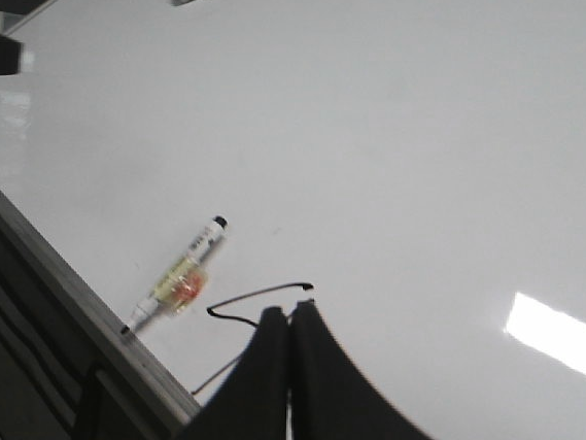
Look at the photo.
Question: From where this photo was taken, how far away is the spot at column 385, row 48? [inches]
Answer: 22.1

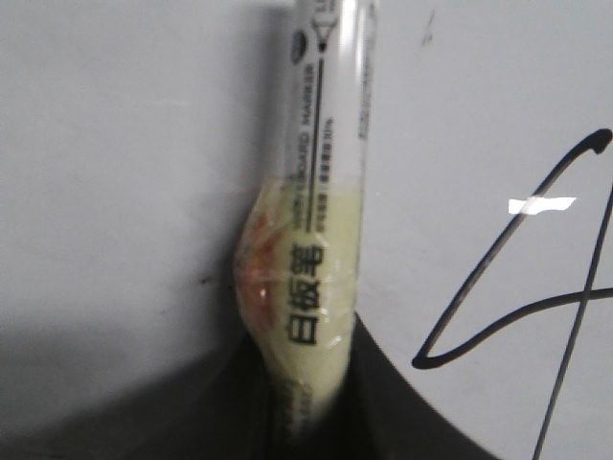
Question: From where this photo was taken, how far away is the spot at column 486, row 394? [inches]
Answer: 5.4

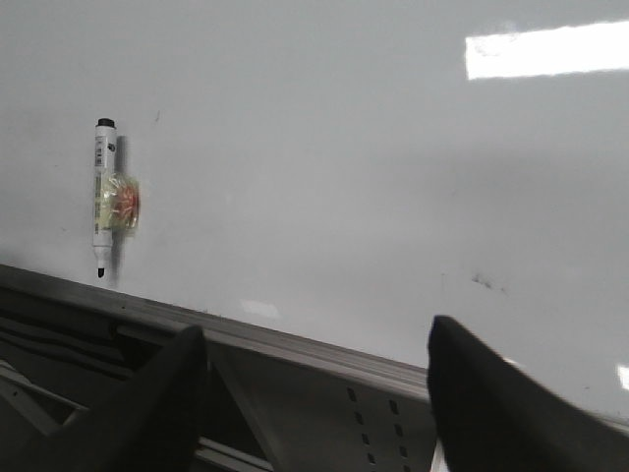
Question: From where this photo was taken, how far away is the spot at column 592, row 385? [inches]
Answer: 10.3

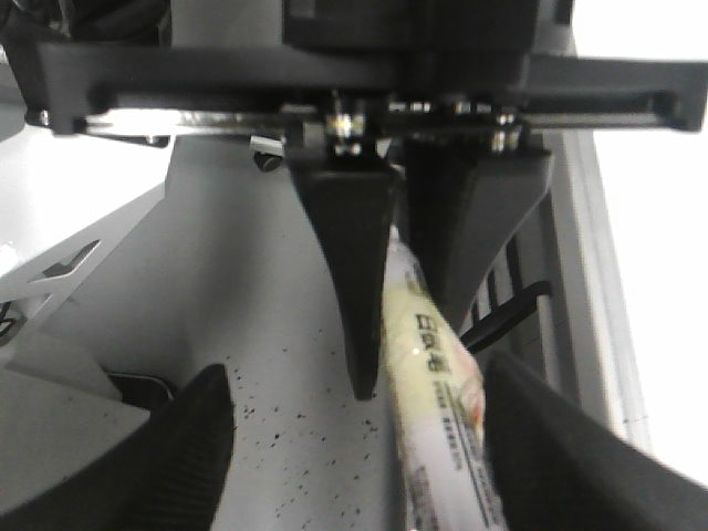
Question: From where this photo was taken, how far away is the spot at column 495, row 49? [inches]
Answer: 3.8

